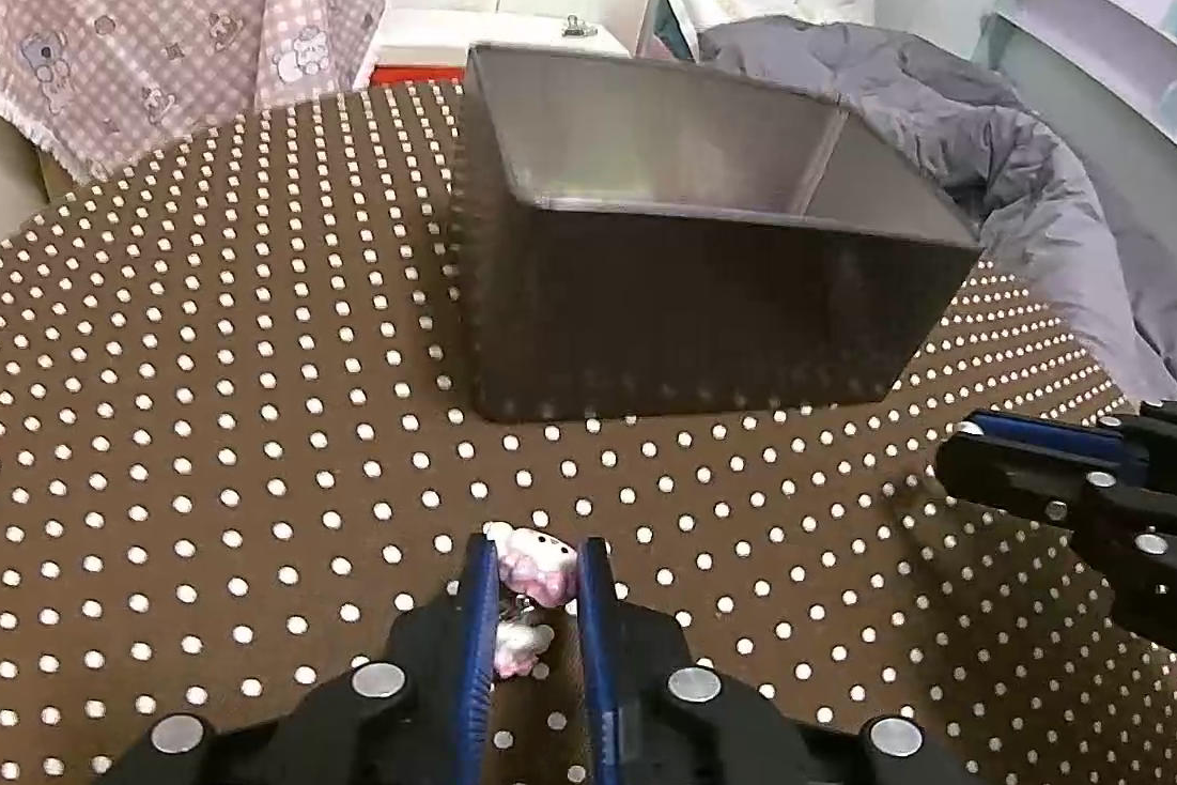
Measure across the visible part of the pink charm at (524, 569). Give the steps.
Real size ≈ 1.3 cm
Edges: (513, 592), (543, 534)
Size in the image = sqrt((543 - 513)^2 + (592 - 534)^2) = 65 px
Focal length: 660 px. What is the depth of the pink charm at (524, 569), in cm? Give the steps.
Distance from the camera = focal length * real size / size in the image = 660 * 1.3 / 65 = 13.2 cm
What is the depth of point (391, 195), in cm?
23.8
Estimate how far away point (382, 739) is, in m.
0.07
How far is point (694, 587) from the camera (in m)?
0.15
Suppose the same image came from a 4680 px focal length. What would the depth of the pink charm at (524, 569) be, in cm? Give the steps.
Distance from the camera = focal length * real size / size in the image = 4680 * 1.3 / 65 = 93.6 cm
